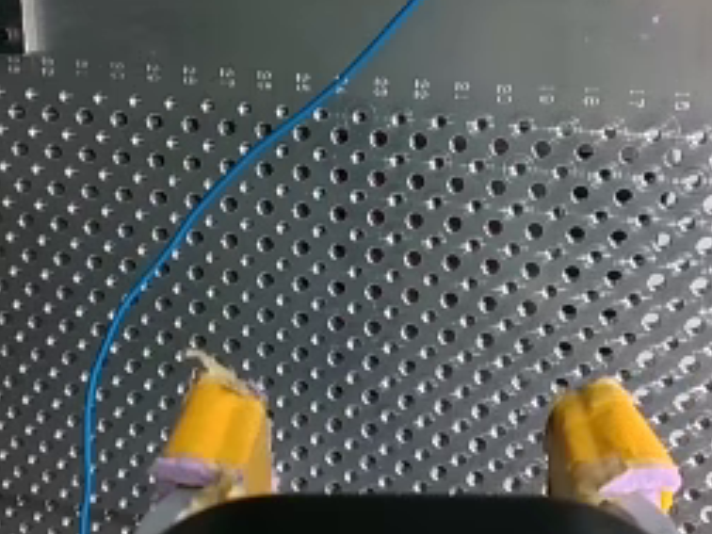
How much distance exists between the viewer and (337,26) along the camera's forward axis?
16.19 inches

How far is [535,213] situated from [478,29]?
0.297 feet

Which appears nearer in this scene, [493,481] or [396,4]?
[396,4]

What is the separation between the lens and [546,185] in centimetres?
40.5

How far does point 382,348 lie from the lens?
451 mm

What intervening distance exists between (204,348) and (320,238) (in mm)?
97

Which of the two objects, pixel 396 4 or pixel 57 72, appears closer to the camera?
pixel 396 4

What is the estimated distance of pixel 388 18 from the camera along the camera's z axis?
0.403 metres

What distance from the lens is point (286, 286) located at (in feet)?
1.495

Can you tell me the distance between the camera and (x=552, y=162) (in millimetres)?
401

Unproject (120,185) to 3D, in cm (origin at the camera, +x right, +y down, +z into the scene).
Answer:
(-12.6, -4.4, 46.5)

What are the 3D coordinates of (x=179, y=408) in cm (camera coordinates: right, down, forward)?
(-10.1, 8.1, 49.3)

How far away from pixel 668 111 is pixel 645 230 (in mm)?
56

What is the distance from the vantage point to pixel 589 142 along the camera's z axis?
0.394 m

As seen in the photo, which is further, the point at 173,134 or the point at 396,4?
the point at 173,134

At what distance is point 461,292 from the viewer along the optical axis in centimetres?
43.0

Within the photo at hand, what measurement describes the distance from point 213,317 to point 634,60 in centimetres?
25.4
